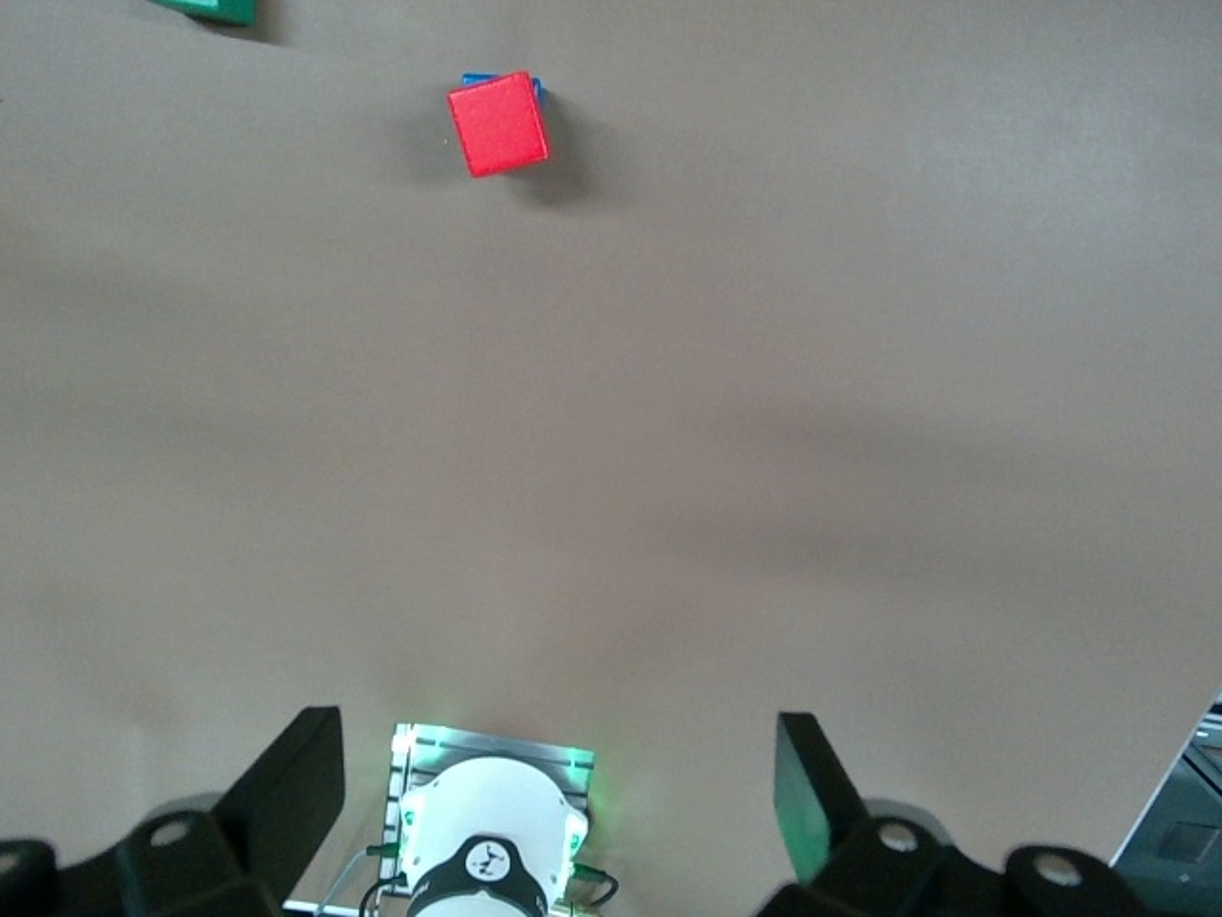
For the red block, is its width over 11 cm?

No

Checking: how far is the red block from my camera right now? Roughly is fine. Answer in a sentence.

Its depth is about 44 cm.

